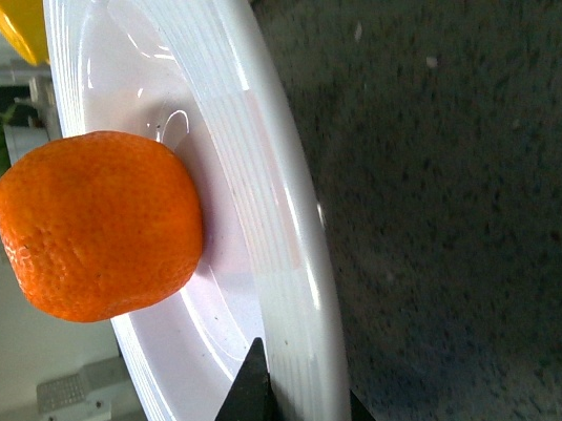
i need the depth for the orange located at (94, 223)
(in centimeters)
~12.4 centimeters
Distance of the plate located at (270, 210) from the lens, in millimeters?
~62 millimeters
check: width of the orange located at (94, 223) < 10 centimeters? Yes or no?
yes
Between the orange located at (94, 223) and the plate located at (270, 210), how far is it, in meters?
~0.078 meters
